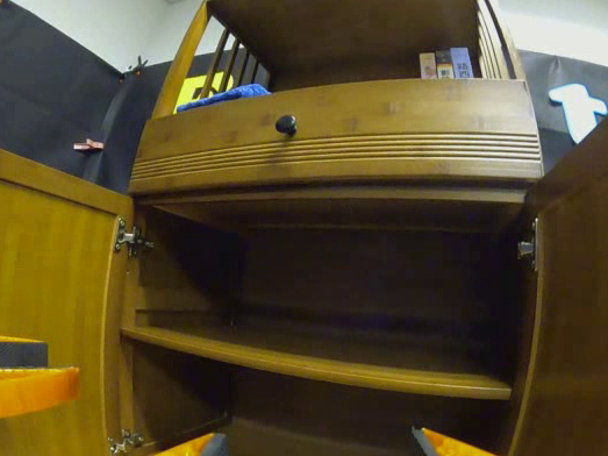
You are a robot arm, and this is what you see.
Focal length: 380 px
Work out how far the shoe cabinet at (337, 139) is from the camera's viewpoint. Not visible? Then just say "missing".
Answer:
Around 422 millimetres.
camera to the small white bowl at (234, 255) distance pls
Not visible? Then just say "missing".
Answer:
missing
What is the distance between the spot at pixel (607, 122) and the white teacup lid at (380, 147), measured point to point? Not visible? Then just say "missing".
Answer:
missing
